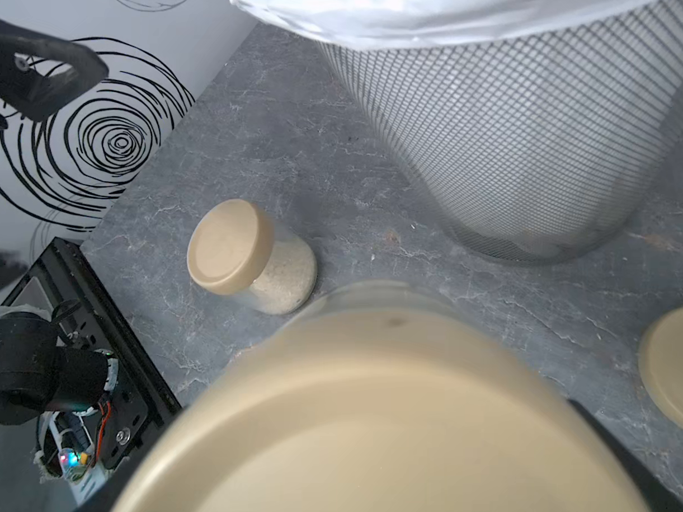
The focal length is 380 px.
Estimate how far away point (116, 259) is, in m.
0.567
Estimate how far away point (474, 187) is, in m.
0.229
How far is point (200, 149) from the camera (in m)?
0.603
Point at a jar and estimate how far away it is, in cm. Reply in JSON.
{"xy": [251, 259], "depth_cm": 32.5}
